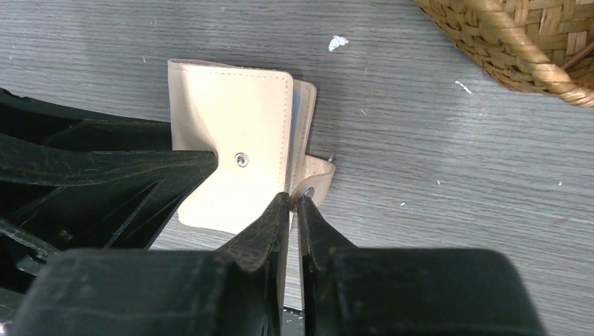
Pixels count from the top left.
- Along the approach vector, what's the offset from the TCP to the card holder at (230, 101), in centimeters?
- 4.4 centimeters
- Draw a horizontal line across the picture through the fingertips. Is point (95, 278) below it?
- yes
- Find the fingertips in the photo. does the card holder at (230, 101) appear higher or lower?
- higher
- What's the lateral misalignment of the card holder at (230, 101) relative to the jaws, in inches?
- left by 1.3 inches
